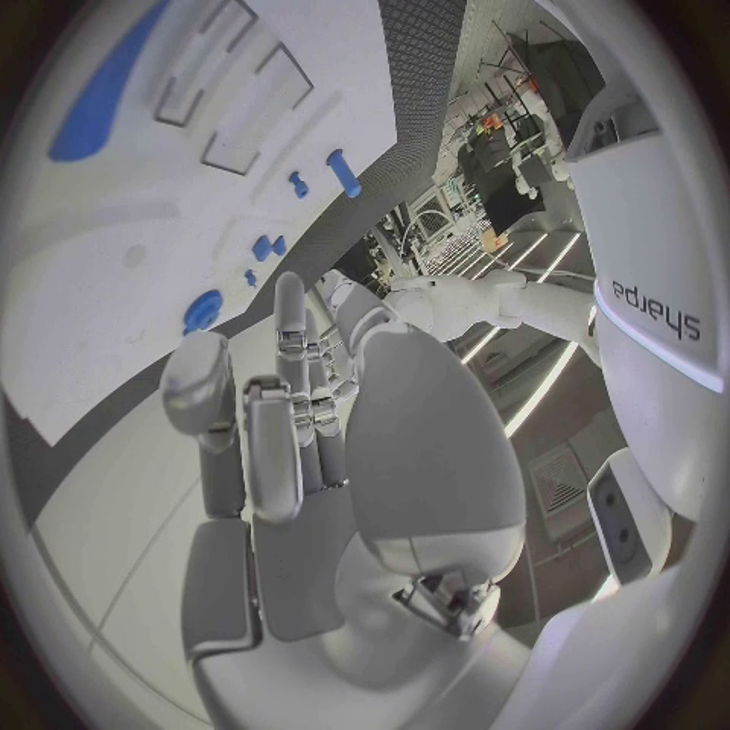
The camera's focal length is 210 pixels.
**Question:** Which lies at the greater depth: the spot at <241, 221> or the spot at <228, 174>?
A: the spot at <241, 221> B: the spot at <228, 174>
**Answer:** A

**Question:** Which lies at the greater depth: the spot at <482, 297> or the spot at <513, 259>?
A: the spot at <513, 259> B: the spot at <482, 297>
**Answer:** A

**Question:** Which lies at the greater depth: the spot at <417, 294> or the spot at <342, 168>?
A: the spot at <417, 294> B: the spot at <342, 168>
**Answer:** A

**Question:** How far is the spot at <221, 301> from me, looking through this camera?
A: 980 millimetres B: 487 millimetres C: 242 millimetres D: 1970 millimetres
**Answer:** C

